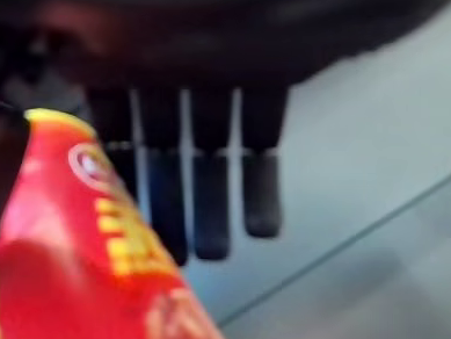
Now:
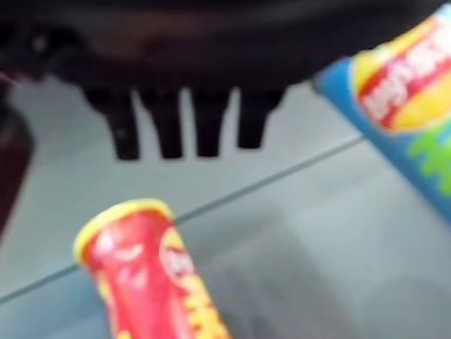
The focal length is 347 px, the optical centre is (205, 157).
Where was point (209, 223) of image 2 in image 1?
[322, 279]
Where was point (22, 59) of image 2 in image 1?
on the gripper
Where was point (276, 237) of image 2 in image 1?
[399, 290]
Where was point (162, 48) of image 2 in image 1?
on the gripper
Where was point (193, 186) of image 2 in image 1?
[295, 236]
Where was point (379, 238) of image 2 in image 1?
out of view
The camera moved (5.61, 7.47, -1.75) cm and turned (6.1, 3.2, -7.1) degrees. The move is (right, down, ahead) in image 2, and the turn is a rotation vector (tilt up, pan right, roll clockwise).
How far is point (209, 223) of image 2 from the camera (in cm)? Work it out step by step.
Match in image 1: (322, 279)
Lens distortion: small
Without the rotation = (322, 279) rotated by (-6.1, -3.2, 7.1) degrees = (287, 333)
Shift in y = 333 - 223 = 110 px
Pixels from centre = 333 - 157 = 176 px
Depth = (focal length * move down - pixels from centre * move ahead) / shift = (347 * 7.47 - 176 * (-1.75)) / 110 = (2592.09 - (-308)) / 110 = 2900.09 / 110 = 26.4 cm
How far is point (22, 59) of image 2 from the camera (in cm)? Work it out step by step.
Match in image 1: it moves with the camera, so can't triangulate
Depth by eye: about 6.5 cm
